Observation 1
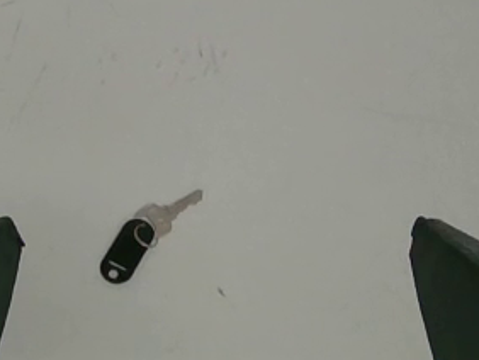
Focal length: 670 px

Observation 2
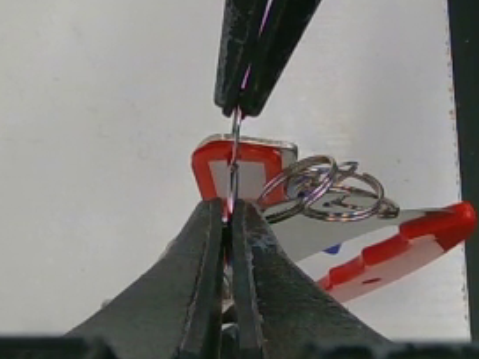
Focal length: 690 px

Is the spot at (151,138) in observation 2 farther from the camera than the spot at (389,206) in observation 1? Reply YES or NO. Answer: NO
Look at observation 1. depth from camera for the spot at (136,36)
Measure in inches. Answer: 21.0 inches
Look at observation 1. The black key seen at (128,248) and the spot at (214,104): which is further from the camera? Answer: the spot at (214,104)
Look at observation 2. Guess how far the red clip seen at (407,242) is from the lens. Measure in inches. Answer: 7.4 inches
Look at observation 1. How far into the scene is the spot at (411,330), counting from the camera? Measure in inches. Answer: 17.9 inches
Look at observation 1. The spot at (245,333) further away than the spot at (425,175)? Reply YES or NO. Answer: NO
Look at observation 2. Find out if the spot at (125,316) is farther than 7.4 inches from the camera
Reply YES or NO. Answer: NO
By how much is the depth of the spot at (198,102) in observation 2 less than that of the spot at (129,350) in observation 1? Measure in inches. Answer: 3.1 inches
